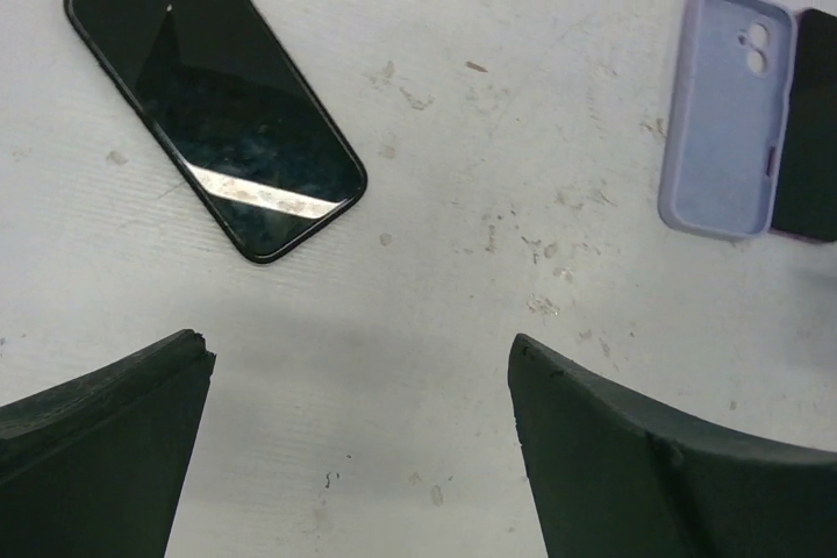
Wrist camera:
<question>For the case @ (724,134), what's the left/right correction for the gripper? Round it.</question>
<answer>Right: 0.23 m.</answer>
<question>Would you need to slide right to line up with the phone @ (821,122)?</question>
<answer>Yes.</answer>
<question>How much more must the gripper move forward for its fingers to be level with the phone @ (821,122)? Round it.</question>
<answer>About 0.22 m.</answer>
